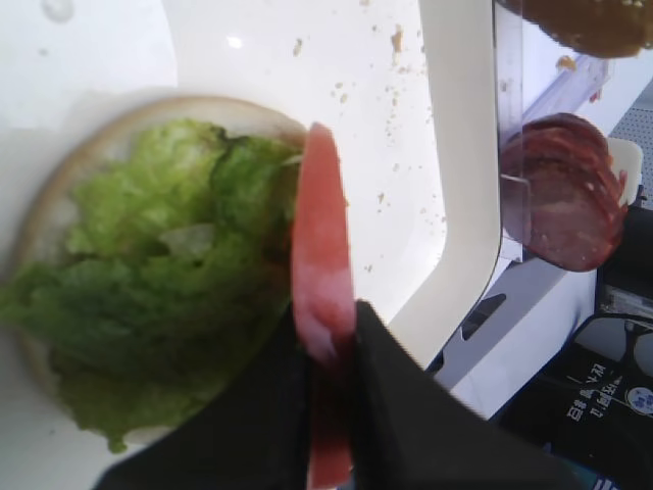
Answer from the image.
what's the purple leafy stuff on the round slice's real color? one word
green
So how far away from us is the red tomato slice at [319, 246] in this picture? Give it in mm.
That's 99 millimetres.
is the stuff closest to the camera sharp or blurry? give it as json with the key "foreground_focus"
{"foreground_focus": "blurry"}
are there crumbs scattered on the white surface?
yes, there are small brown crumbs on it.
